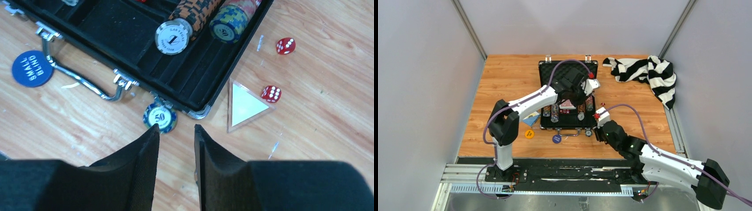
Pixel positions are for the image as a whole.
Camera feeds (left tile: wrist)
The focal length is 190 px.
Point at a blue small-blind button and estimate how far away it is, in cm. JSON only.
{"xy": [31, 68], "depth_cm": 23.0}
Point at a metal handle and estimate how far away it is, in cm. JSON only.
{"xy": [81, 79], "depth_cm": 22.7}
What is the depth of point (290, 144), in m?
0.242
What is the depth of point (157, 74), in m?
0.236
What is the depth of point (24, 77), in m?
0.227
